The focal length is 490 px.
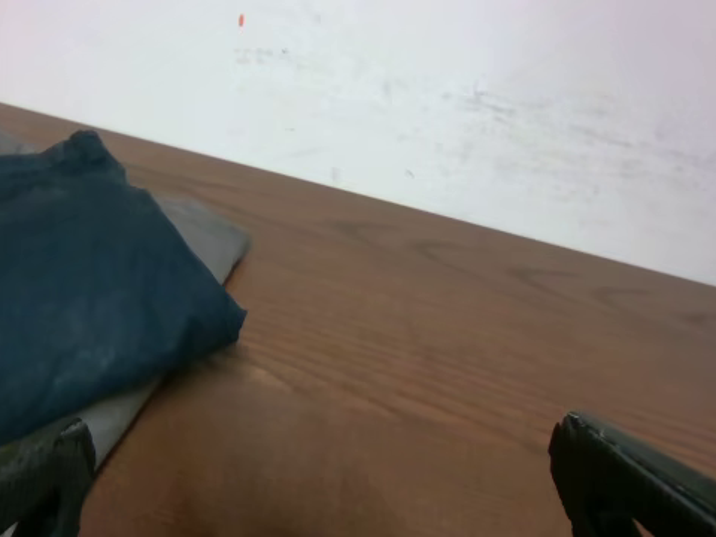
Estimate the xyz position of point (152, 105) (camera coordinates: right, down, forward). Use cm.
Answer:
(-25.6, -20.4, 58.6)

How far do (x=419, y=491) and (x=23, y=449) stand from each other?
0.824 ft

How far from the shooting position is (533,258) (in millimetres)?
581

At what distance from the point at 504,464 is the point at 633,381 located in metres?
0.18

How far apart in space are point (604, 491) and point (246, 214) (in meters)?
0.47

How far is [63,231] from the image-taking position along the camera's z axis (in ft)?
0.77

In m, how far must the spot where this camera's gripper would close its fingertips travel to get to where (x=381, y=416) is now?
0.24

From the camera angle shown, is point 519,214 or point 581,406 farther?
point 519,214

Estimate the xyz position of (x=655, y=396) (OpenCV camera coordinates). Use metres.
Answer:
(0.246, 0.106, 0.417)

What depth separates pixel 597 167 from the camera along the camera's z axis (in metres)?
0.57

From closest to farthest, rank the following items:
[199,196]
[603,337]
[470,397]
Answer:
[470,397] < [603,337] < [199,196]

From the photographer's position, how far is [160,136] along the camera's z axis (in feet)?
1.98

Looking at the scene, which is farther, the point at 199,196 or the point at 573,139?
the point at 573,139

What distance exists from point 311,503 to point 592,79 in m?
0.50

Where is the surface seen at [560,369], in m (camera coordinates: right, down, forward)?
(0.168, 0.084, 0.415)

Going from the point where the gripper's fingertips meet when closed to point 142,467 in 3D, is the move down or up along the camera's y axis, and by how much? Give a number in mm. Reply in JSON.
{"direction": "down", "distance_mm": 72}

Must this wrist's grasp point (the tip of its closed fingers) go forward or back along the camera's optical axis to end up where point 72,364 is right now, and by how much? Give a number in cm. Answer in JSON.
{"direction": "forward", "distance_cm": 11.0}

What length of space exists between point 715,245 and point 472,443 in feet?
1.53

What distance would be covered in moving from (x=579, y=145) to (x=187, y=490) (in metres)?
0.52

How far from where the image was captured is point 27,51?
0.57m

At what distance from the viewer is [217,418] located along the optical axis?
0.29 m

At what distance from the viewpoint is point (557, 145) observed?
55.7 cm

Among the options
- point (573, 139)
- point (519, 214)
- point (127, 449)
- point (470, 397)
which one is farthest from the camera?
point (519, 214)

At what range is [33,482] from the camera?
0.07 meters

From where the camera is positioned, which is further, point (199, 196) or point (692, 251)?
point (692, 251)

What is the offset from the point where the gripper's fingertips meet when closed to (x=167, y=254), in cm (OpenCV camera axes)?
(-8.9, -4.1, 14.5)

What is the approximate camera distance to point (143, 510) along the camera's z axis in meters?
0.23
